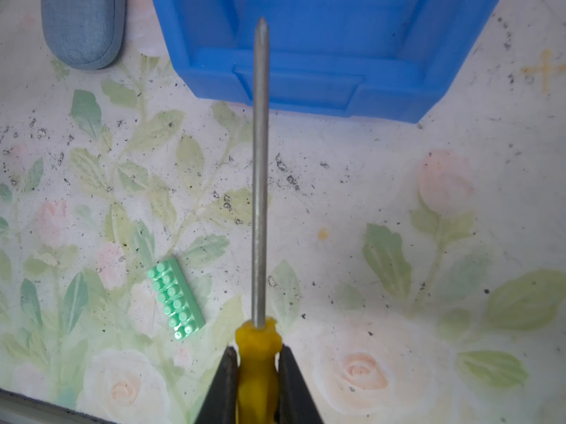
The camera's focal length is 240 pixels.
Toward the small green studded strip at (177,297), the blue bin at (311,83) must move in the image in this vertical direction: down.
Carrying the blue bin at (311,83) to the small green studded strip at (177,297) means a horizontal move to the left in the frame.
